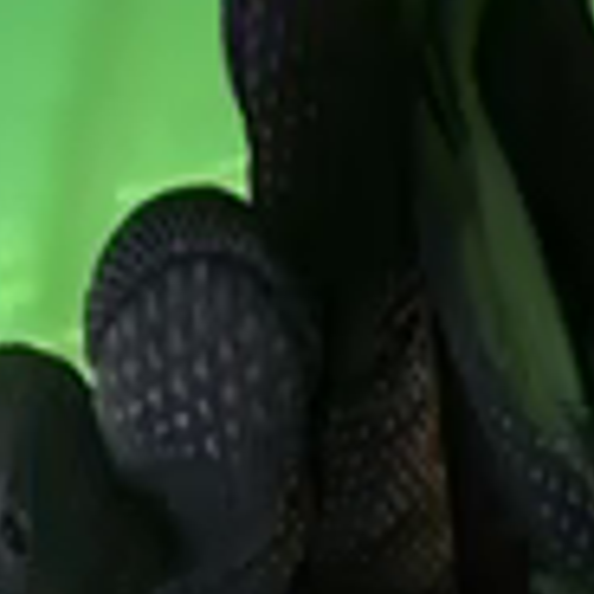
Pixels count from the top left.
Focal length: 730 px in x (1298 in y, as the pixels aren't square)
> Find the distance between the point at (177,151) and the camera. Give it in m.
Roughly 1.236 m.
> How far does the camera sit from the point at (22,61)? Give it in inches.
47.3 in.
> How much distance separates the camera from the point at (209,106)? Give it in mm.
It's about 1233 mm away.
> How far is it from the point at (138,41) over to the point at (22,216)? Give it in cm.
Best guess: 25.0 cm.
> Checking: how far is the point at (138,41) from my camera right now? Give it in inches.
About 47.7 in.
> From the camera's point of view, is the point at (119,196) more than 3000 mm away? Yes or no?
no
